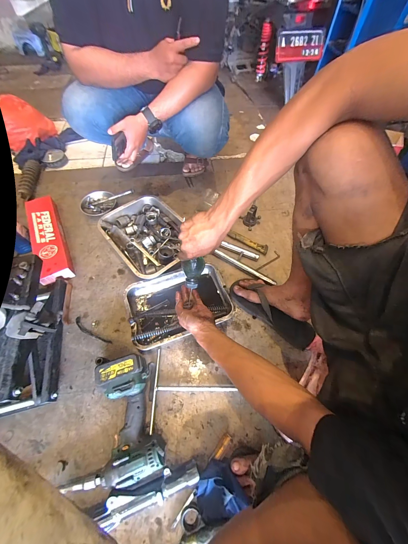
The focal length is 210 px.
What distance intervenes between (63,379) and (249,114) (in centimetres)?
175.9

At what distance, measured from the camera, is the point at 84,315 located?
67.4cm

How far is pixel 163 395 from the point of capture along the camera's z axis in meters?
0.55

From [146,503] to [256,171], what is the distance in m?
0.66

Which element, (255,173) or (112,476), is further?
(112,476)

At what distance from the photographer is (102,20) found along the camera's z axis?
653 millimetres

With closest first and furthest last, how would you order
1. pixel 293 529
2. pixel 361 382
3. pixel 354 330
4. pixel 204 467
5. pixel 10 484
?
pixel 10 484 → pixel 293 529 → pixel 361 382 → pixel 354 330 → pixel 204 467

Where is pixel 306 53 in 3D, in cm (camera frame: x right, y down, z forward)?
(60.7, -129.5, 125.5)

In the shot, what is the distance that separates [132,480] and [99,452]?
4.63 inches

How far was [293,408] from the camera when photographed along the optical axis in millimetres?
285

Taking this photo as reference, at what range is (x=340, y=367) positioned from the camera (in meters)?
0.35

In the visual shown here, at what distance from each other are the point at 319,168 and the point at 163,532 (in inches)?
28.20

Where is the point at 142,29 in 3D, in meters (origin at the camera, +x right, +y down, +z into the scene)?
(-0.200, -0.781, 0.683)

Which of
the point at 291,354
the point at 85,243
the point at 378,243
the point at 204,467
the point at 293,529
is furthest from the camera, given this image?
the point at 85,243

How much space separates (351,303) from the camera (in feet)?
1.09

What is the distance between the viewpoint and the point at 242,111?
4.835 feet

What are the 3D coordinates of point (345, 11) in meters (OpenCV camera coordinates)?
(0.810, -1.492, 1.212)

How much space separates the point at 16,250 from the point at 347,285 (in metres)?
1.04

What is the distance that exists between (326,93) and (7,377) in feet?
2.29

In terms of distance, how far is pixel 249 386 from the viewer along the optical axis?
13.10 inches

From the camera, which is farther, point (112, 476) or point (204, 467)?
point (204, 467)

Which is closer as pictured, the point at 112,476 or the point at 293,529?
the point at 293,529

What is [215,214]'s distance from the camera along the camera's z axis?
0.38 m
